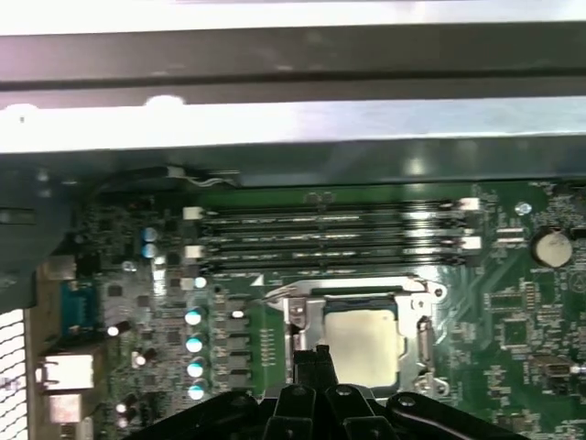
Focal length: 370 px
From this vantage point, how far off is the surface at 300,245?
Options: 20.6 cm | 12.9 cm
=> 20.6 cm
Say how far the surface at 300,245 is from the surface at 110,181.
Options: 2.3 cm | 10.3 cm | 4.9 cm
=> 10.3 cm
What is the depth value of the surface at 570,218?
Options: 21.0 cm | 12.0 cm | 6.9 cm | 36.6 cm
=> 21.0 cm
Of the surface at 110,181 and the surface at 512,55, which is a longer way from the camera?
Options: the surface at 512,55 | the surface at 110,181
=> the surface at 110,181
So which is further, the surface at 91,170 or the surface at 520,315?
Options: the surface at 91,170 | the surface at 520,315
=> the surface at 520,315
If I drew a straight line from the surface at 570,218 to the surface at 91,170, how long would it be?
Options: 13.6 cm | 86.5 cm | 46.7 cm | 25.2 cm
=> 25.2 cm
